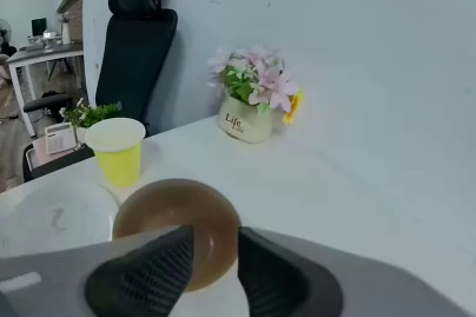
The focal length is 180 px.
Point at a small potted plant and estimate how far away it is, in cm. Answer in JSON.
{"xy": [256, 83], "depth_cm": 29.2}
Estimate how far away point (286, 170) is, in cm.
32.4
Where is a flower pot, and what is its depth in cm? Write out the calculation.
Location: (251, 124)
Edge pixels: (219, 112), (270, 130)
Apparent size = √((270 − 219)² + (130 − 112)²) = 54 px
Actual size ≈ 11.7 cm
Distance from the camera = focal length × actual size ÷ apparent size = 180 × 11.7 ÷ 54 = 39.0 cm
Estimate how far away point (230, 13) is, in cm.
41.3
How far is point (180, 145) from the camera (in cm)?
33.6
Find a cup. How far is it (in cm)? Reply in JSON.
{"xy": [114, 140], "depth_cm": 22.0}
